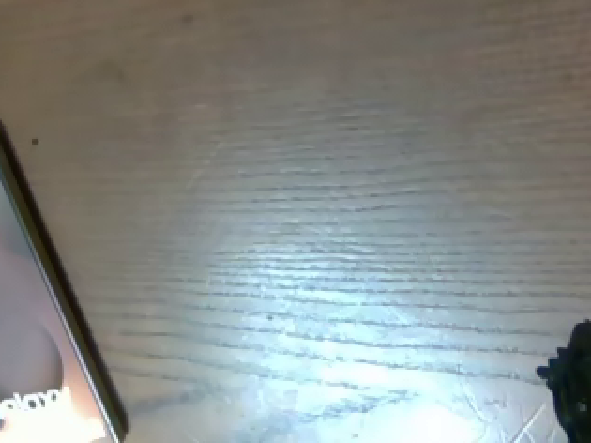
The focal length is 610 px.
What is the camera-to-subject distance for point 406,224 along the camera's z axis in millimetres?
244

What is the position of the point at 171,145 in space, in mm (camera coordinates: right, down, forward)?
(-53, -32, 253)

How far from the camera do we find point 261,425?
0.281 m

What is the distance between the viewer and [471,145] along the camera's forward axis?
23.2 centimetres

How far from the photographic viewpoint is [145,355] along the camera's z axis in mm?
283

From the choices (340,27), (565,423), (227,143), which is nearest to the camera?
(565,423)

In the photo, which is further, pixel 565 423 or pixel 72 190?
pixel 72 190

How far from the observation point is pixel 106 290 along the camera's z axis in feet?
0.912

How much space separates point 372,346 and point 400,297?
2.5 centimetres

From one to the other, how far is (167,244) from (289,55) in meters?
0.098

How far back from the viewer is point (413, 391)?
0.860 ft

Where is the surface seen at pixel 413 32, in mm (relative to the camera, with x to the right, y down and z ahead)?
(43, -69, 224)

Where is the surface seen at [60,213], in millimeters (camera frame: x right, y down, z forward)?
(-108, -4, 272)

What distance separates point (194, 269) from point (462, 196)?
11.5cm

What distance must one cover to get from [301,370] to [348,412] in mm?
26

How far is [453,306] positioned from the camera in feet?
0.818

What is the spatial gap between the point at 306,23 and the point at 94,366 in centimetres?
18.5

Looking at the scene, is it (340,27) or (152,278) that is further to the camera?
(152,278)

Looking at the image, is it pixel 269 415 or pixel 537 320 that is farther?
pixel 269 415

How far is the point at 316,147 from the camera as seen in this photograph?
0.795ft

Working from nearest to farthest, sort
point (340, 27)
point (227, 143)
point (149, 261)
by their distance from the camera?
point (340, 27), point (227, 143), point (149, 261)

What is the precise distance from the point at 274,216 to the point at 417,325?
0.072m

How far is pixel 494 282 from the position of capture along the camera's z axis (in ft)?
0.800
